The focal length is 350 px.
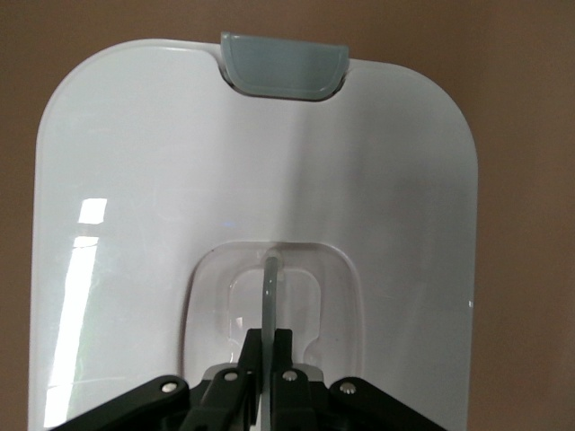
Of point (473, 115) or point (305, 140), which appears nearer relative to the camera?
point (305, 140)

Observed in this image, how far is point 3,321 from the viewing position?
1.065ft

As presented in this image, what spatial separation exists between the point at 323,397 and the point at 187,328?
0.359 feet

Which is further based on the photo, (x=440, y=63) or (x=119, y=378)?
(x=440, y=63)

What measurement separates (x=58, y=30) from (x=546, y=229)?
1.700 ft

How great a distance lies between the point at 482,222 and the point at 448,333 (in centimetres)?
19.5

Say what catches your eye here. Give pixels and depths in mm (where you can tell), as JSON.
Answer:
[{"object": "lid", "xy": [136, 180], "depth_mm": 187}, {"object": "thin clear handle", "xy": [268, 283]}]

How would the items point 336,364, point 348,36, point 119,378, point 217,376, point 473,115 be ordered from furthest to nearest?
point 473,115, point 348,36, point 336,364, point 119,378, point 217,376

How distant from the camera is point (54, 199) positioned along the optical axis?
0.176 meters

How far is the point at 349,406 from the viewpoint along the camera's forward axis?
0.101m

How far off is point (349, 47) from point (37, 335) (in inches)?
13.21

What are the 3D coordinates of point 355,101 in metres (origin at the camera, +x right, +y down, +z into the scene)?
(0.038, -0.069, 0.203)

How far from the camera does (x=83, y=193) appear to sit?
180 millimetres

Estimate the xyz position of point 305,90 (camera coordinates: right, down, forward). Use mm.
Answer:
(8, -72, 195)

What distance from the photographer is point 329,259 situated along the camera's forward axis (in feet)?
0.684

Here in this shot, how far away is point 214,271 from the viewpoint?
0.656 feet

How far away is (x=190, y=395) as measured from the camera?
11.4 centimetres

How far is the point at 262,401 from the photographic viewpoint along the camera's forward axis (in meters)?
0.137
